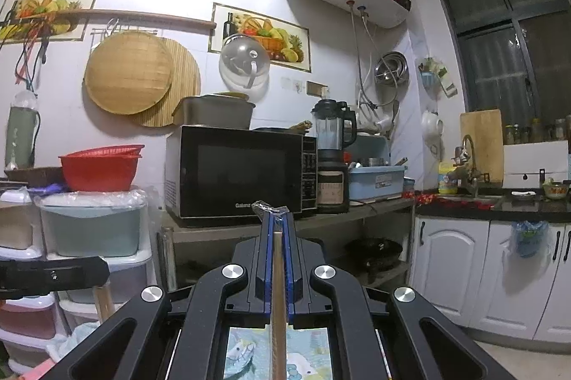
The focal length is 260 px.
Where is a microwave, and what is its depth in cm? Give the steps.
Location: (217, 170)
Edges: (240, 129), (240, 222)
Size in pixels = 222 - 129 = 93 px
True size ≈ 27.3 cm
Distance = focal length · true size / size in pixels = 260 · 27.3 / 93 = 76.3 cm
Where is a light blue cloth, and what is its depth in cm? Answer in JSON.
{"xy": [308, 365], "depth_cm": 34.1}
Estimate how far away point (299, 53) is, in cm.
134.9
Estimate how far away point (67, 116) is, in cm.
76.2
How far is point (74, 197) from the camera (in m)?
0.517
